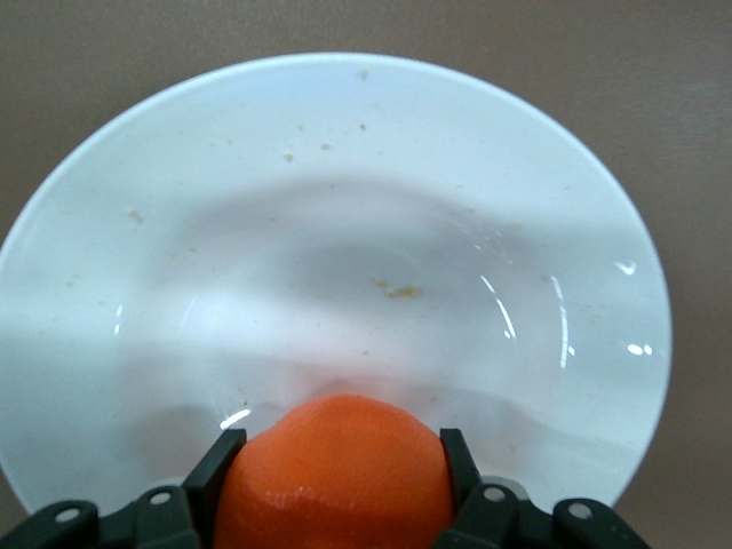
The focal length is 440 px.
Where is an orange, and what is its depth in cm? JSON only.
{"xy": [349, 474], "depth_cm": 11.1}
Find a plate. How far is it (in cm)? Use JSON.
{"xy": [293, 229], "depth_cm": 15.4}
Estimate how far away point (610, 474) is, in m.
0.170
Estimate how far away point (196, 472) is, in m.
0.125
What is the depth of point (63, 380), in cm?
14.6
